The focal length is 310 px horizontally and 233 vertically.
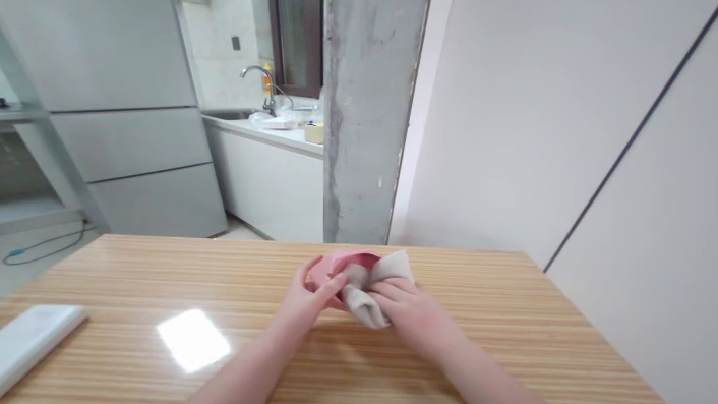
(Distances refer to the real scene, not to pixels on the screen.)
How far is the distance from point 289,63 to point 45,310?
208.7 centimetres

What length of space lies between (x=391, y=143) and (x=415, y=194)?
7.31 inches

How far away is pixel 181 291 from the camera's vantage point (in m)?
0.475

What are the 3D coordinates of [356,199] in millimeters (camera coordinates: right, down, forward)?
(-8, -8, 886)

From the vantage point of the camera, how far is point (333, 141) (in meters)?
0.847

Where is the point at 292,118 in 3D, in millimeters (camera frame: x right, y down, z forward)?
(-291, -471, 1388)

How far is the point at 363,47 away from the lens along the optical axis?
2.215ft

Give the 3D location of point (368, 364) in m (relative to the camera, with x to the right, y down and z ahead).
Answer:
(0.012, 0.260, 0.363)

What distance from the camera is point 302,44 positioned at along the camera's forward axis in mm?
1923

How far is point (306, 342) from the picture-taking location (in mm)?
383

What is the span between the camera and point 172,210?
1.542 meters

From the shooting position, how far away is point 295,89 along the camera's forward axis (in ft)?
6.607

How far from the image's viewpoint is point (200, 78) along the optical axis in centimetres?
229.3

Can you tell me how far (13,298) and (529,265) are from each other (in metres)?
0.848

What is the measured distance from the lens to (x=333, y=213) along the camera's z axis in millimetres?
983

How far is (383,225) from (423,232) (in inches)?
4.43
